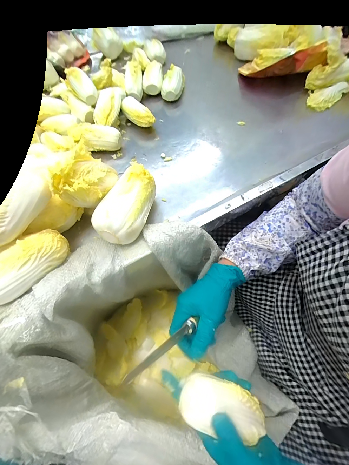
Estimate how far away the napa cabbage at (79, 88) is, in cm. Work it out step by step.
Edges: (66, 68), (95, 104)
Actual size ≈ 10.4 cm
Apparent size = √((95 − 66)² + (104 − 68)²) = 46 px
Focal length ≈ 200 px
Depth = focal length × actual size / apparent size = 200 × 10.4 / 46 = 45.2 cm
